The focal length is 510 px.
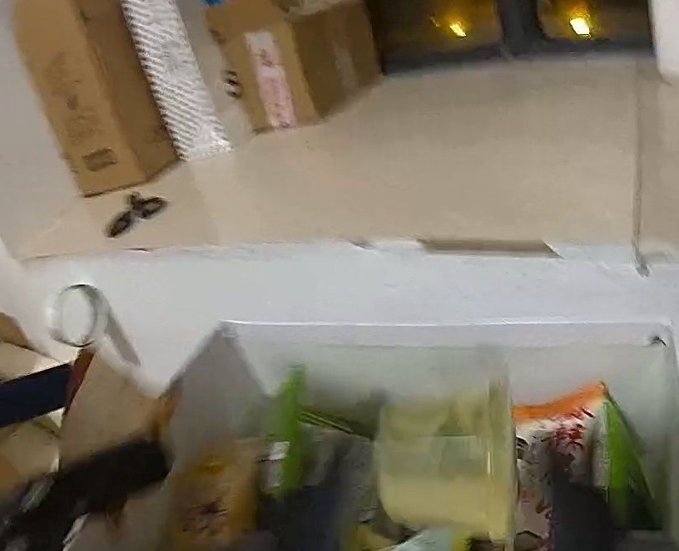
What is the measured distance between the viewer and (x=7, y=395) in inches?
7.45

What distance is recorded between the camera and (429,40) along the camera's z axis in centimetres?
79.0

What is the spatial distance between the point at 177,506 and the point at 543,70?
25.92 inches

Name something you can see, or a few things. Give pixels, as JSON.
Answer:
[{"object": "pale yellow tub", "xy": [450, 464]}]

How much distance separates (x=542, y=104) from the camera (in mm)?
500

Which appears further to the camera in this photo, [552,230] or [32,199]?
[32,199]

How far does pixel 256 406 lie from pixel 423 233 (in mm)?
175

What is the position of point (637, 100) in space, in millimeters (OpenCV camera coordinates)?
(299, -190, 445)

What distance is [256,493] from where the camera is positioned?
0.25 metres

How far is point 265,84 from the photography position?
0.70 m

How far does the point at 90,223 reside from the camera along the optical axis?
2.273 feet

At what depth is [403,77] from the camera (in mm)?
783

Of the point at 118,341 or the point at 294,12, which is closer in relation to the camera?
the point at 294,12

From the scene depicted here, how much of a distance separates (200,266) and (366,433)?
0.735 feet

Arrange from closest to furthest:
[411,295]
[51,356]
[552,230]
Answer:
[552,230] → [411,295] → [51,356]

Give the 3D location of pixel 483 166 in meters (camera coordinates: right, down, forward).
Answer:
(0.116, -0.091, 0.405)

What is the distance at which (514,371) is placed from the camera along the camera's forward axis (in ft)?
0.87

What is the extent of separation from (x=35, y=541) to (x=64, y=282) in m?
0.65
